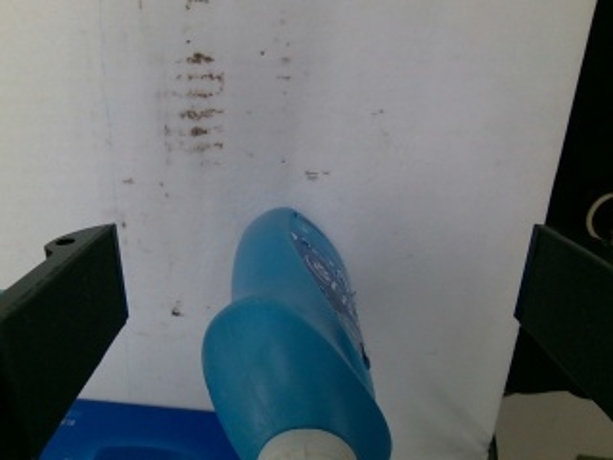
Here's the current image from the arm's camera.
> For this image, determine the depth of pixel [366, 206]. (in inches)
11.5in
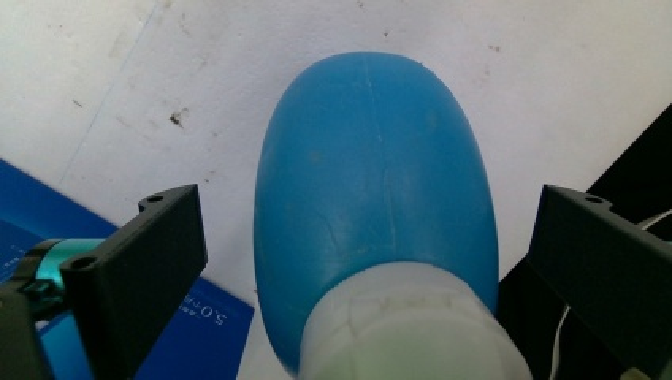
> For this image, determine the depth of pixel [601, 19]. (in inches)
8.4in
